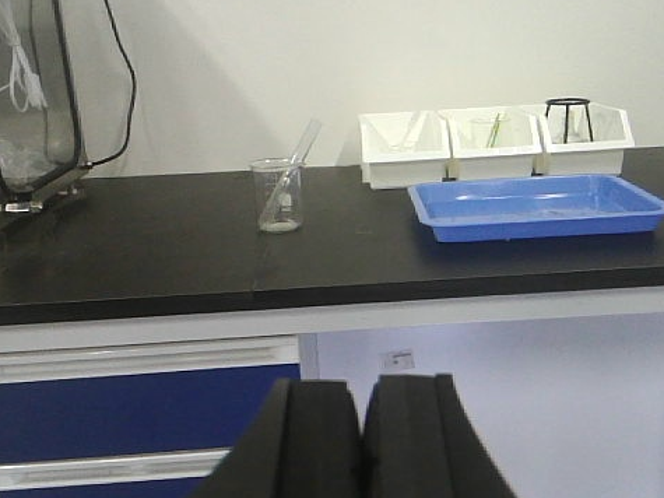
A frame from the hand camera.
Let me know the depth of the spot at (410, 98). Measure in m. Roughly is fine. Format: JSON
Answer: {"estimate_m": 1.44}
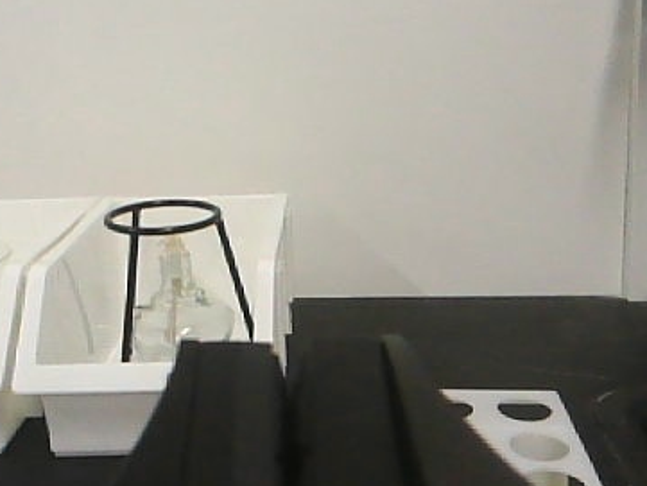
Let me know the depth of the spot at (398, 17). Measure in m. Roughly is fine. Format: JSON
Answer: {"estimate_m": 0.75}
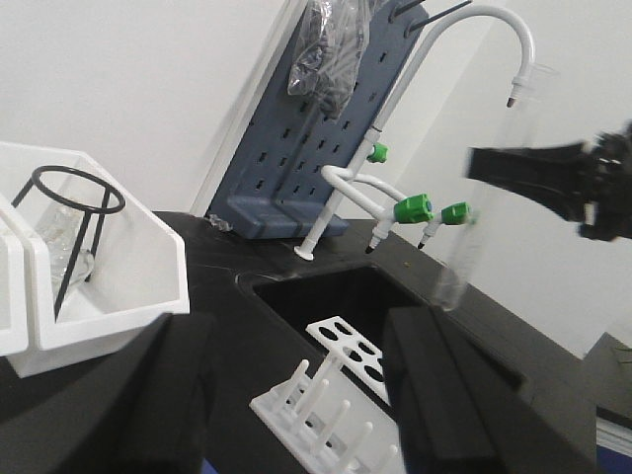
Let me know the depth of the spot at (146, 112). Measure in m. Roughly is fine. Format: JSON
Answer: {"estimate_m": 0.69}
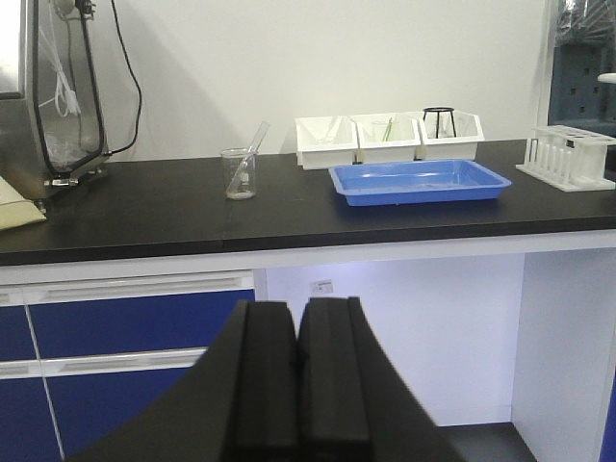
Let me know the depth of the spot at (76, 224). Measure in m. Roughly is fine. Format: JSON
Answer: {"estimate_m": 0.90}
